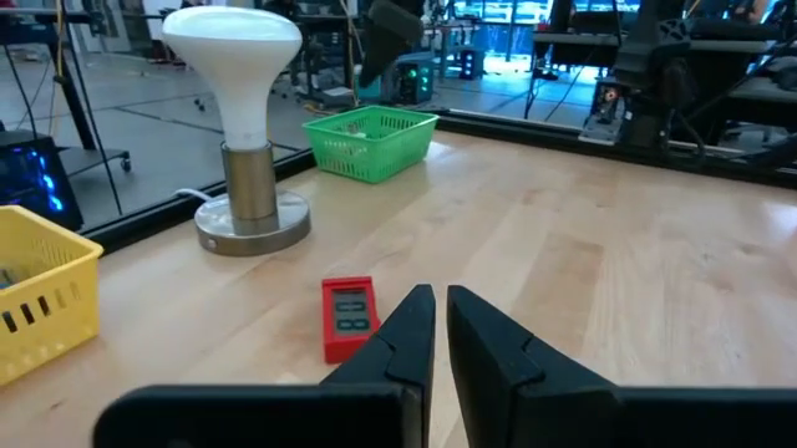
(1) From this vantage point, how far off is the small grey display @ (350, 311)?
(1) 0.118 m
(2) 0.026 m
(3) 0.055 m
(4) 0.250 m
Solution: 4
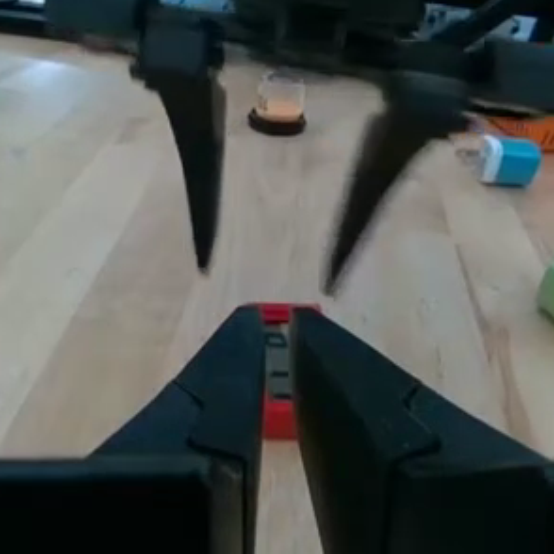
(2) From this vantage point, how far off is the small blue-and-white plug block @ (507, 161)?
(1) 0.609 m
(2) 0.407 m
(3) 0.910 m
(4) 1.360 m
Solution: 2
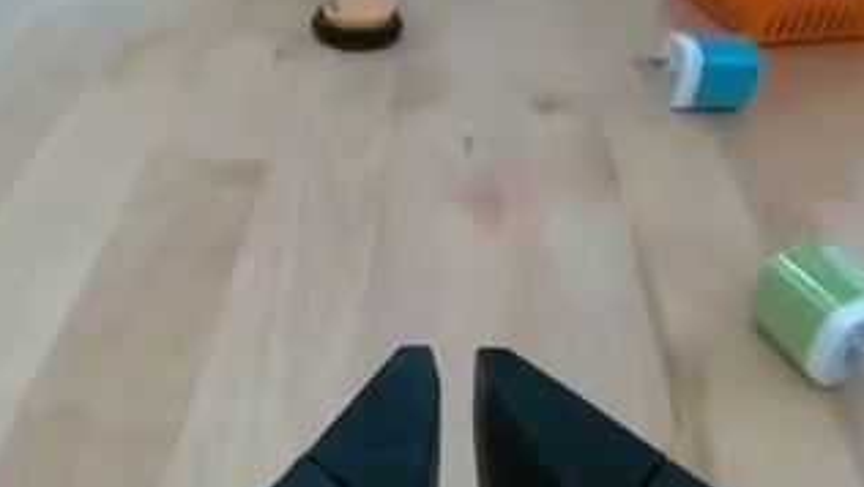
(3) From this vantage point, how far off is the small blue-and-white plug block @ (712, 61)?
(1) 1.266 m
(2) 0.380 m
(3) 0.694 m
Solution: 2
